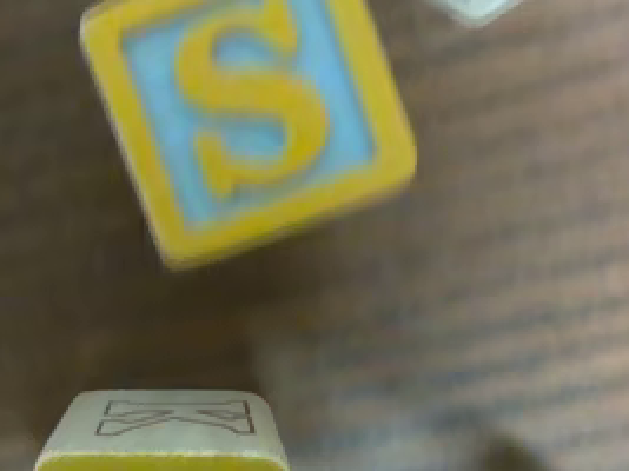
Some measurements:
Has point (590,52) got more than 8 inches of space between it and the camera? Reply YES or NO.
NO
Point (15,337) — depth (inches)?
4.3 inches
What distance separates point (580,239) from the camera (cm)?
12.2 centimeters
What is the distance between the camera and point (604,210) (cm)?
12.2 centimeters
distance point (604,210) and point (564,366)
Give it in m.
0.023 meters
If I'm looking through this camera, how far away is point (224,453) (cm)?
8.7 centimeters
